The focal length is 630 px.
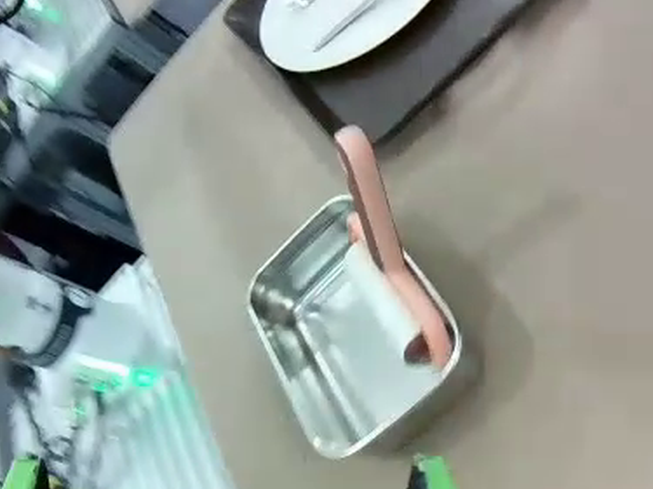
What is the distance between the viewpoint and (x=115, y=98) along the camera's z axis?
2.003m

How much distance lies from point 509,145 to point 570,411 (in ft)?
0.699

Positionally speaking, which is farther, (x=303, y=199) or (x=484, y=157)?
(x=303, y=199)

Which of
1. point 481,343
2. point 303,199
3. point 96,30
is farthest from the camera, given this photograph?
point 96,30

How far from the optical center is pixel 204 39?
2.831 ft

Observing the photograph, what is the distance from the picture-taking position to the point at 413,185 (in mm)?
527

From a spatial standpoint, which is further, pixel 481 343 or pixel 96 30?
pixel 96 30

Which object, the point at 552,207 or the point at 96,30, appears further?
the point at 96,30

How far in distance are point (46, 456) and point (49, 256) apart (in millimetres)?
1442

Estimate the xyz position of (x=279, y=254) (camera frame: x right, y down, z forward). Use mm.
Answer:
(-38, 8, 508)

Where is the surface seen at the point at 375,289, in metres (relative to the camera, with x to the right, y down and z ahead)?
(0.035, 0.031, 0.445)

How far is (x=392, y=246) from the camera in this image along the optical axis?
1.308 ft

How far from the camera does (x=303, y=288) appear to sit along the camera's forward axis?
53.3cm

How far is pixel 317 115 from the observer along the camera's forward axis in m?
0.612

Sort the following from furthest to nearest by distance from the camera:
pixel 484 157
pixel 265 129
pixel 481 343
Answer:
pixel 265 129, pixel 484 157, pixel 481 343

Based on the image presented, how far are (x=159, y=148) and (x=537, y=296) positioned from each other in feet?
1.848

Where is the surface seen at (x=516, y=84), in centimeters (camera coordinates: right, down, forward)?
(15.9, -13.4, 50.2)

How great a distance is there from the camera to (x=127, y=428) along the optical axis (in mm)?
852

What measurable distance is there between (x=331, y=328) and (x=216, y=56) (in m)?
0.465

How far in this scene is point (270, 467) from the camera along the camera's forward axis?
492 millimetres

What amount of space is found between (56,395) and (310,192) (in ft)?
1.755

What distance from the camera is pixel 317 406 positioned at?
45.2cm

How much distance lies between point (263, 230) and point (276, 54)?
0.210 meters
